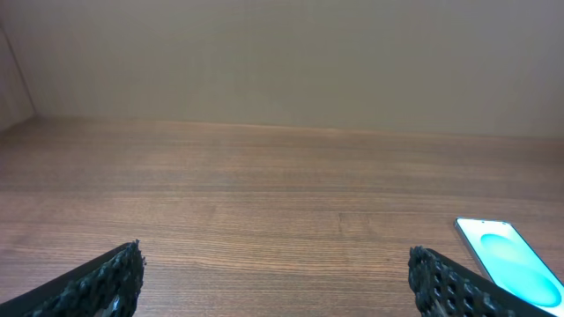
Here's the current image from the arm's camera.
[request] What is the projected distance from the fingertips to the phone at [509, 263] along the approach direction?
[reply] About 6 in.
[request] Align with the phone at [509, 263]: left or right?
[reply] It's right for the phone at [509, 263].
